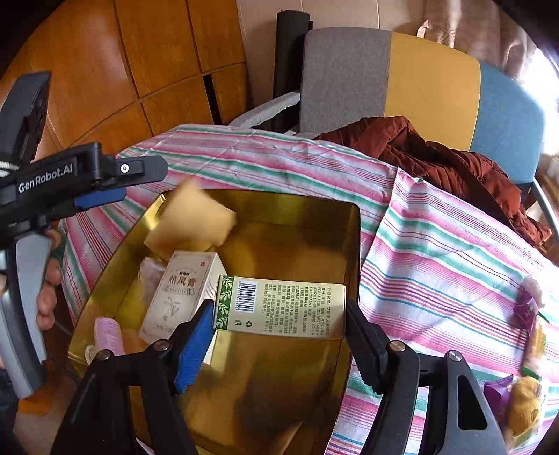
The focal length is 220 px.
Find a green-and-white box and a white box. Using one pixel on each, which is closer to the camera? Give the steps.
Green-and-white box: pixel (280, 308), depth ~ 10.7 cm
White box: pixel (182, 291), depth ~ 17.1 cm
Compare the depths: 10.7 < 17.1
Closer to the camera: green-and-white box
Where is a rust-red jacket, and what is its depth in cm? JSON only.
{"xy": [454, 161], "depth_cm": 33.3}
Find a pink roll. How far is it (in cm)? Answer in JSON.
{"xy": [110, 336], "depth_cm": 16.3}
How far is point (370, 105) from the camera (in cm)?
65.5
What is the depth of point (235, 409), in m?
0.148
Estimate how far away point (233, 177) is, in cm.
36.1
